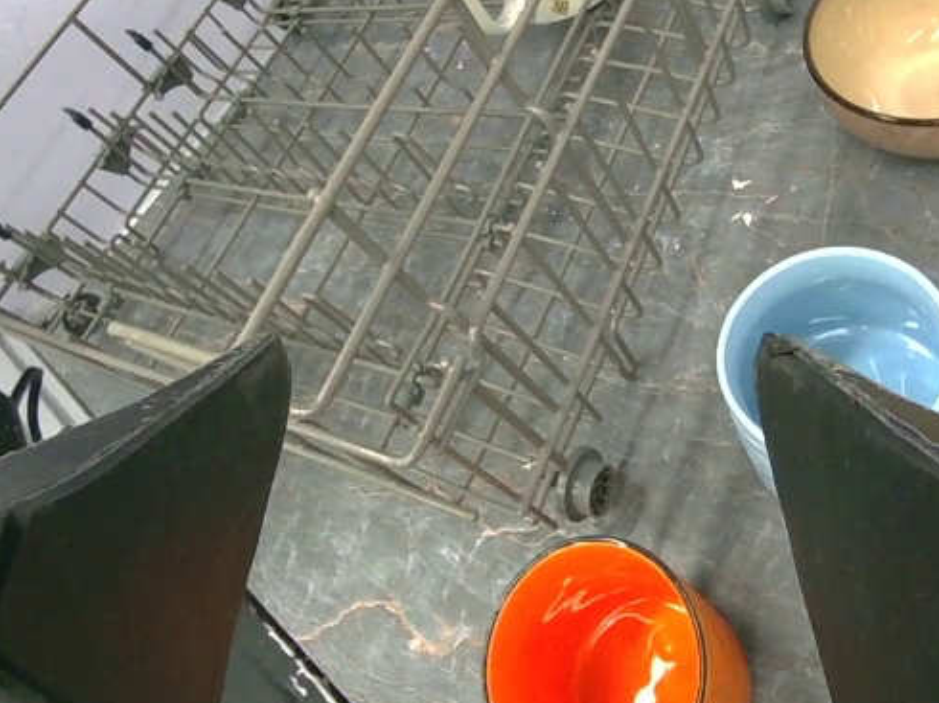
Prompt: Were this image turned on its side clockwise, would the light-blue mug at (846, 299) be shown above or below the orange mug at (614, 644)?
Response: below

Prompt: Which direction, left or right, would the light-blue mug at (846, 299) need to go to end up on the other side of the orange mug at (614, 644) as seen by the camera?
Response: left

Prompt: Sweeping upward from the bottom border of the picture, would the orange mug at (614, 644) be reached before the light-blue mug at (846, 299)?
Response: yes

